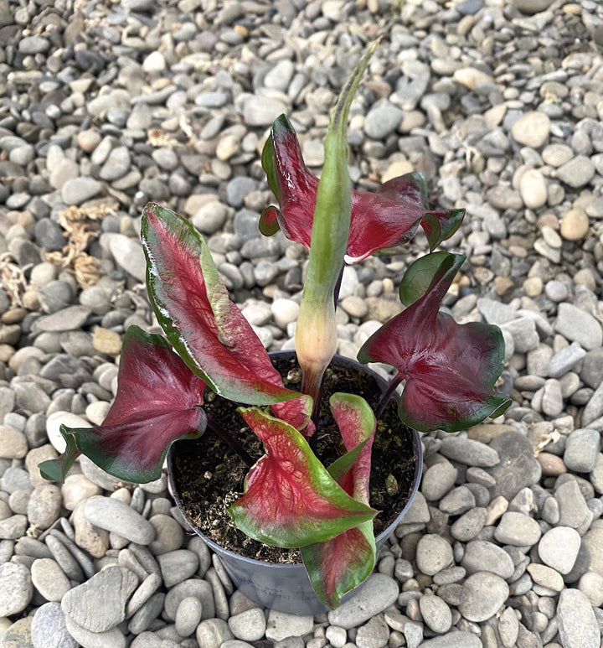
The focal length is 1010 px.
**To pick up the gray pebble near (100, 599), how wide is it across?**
About 28 millimetres.

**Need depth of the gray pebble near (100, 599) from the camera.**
Roughly 545 millimetres from the viewpoint.

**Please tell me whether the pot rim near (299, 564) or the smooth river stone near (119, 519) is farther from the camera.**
The smooth river stone, I'd say.

